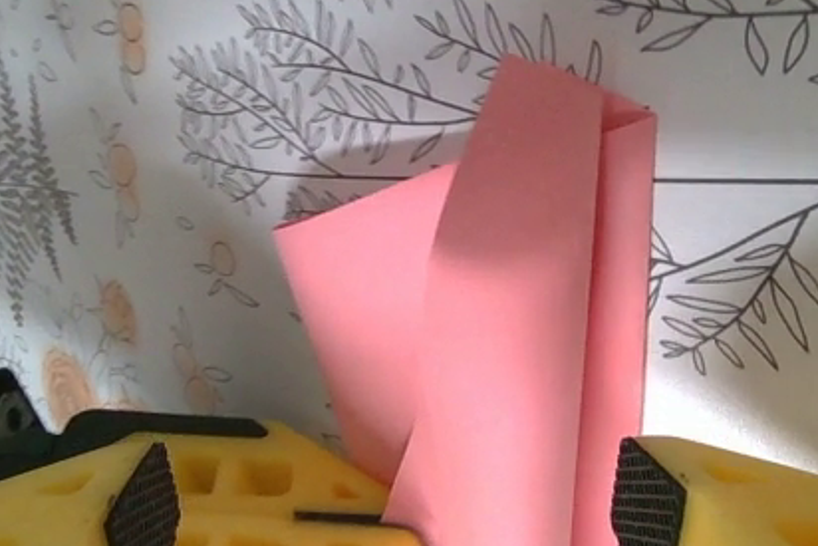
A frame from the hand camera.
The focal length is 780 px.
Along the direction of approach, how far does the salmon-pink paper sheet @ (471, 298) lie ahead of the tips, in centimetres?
1.6 cm
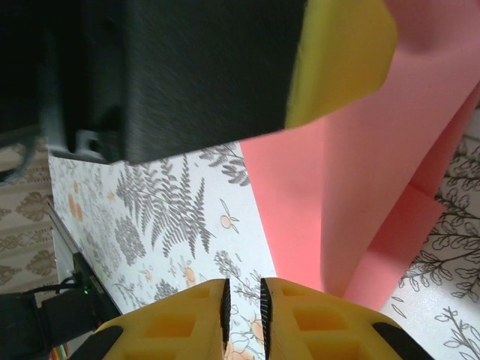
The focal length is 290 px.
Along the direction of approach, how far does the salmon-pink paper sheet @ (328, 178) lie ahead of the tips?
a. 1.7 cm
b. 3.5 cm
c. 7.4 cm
b.
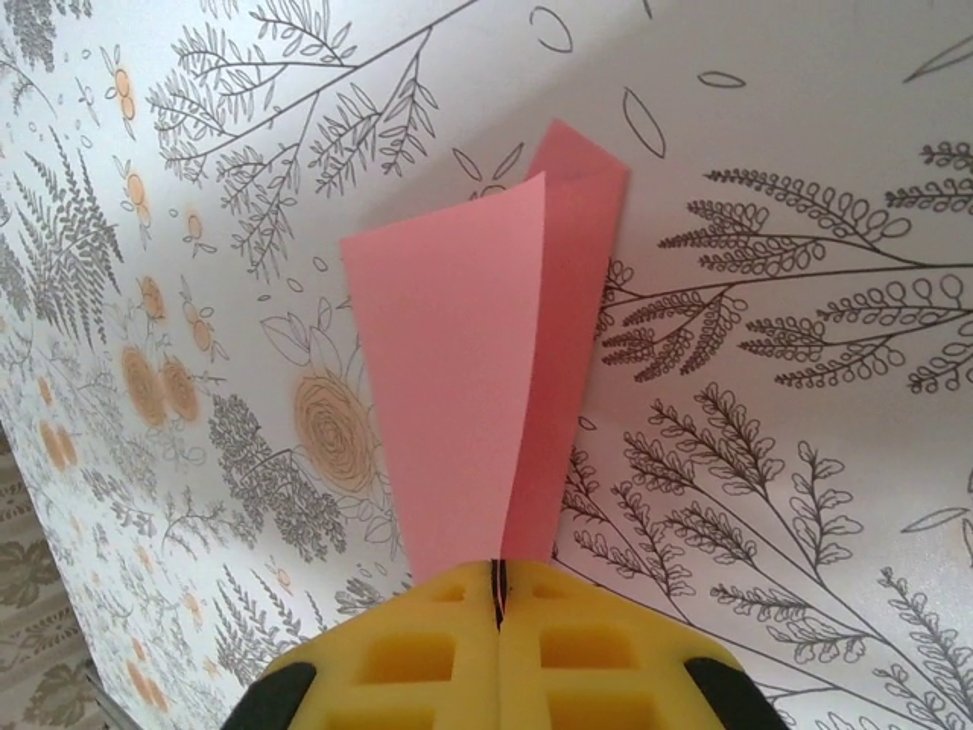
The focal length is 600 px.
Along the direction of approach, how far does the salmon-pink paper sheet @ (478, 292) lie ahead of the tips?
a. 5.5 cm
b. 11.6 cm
a.
